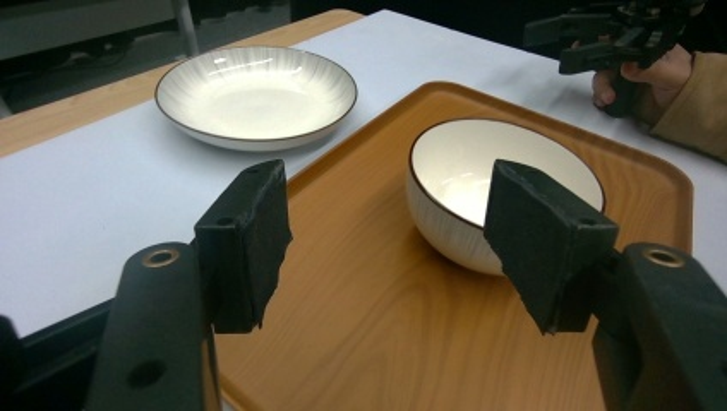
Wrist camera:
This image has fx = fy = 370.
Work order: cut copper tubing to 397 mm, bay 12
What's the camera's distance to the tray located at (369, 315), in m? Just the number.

0.220

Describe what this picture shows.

A dark two-fingered gripper is held over a brown tray with a cream bowl on it, while a shallow dish sits beside the tray on a white-covered table and a hand holds a dark device at the upper right.

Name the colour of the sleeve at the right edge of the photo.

The sleeve is tan brown.

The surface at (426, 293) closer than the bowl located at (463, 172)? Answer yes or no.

yes

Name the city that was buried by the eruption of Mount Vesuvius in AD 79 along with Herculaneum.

Pompeii

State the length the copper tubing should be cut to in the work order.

The copper tubing should be cut to 397 mm.

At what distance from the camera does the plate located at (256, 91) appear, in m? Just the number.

0.390

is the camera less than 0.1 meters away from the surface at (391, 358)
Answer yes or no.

no

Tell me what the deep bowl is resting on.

The deep bowl is resting on a wooden-looking tray.

